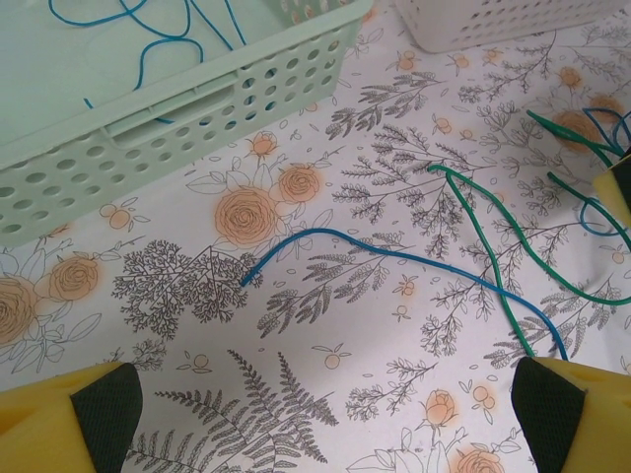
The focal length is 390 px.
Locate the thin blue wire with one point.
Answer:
(332, 232)

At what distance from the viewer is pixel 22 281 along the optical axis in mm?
219

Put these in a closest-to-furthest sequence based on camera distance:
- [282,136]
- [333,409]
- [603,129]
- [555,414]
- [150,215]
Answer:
[555,414] → [333,409] → [150,215] → [282,136] → [603,129]

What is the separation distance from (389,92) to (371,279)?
0.490 ft

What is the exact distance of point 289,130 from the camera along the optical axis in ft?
0.894

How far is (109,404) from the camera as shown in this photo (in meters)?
0.082

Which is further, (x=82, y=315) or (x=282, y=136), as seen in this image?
(x=282, y=136)

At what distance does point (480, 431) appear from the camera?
21.2cm

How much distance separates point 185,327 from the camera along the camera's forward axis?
21.8cm

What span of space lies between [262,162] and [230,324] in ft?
0.361

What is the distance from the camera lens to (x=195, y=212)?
244 millimetres

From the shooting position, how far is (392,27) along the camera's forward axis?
1.046 feet

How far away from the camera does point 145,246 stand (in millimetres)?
233

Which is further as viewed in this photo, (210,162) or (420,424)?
(210,162)

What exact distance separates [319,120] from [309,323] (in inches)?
5.71

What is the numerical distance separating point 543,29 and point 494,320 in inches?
9.92

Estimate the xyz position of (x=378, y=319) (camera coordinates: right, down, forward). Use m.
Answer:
(0.035, 0.049, 0.230)

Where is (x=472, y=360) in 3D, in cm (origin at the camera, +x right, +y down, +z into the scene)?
(9.1, 7.3, 22.6)
